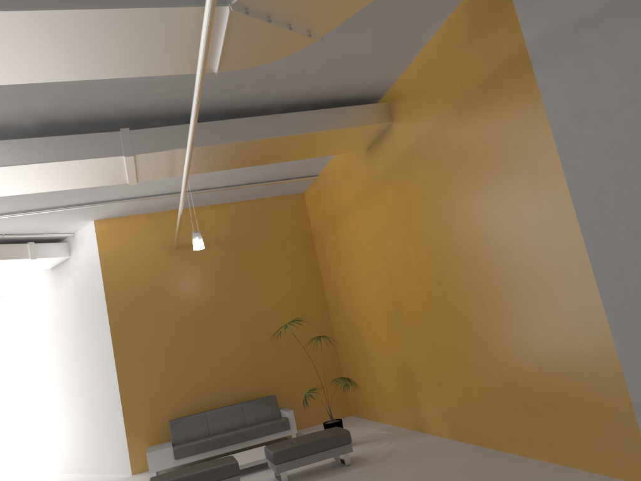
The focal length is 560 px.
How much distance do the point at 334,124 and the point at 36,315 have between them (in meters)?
8.68

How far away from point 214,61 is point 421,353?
4.66 metres

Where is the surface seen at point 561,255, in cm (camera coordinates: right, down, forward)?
(204, 13, 475)

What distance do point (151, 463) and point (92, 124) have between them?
528 centimetres

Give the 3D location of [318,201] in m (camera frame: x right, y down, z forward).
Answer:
(-0.04, -0.74, 10.65)

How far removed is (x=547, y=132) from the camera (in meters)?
4.67

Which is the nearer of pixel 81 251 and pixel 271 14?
pixel 271 14

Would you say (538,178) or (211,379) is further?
(211,379)

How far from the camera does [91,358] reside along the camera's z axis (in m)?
10.4

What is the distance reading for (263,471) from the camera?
7623 mm

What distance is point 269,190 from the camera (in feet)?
35.2

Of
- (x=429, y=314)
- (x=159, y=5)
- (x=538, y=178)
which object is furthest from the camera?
(x=429, y=314)

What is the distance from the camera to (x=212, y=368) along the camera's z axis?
1022 centimetres

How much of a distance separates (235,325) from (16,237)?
167 inches

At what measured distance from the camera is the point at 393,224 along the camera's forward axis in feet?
25.3

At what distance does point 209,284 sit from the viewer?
1053 cm

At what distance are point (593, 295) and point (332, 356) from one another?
6929 mm

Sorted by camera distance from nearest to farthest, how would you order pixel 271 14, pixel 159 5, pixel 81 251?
pixel 159 5, pixel 271 14, pixel 81 251

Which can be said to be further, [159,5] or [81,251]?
[81,251]

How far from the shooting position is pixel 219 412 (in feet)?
31.9

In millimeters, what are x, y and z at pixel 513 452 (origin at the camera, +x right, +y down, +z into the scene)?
(2021, 2219, 5845)

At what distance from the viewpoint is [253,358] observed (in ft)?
34.3

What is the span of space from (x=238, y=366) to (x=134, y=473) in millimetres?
2449
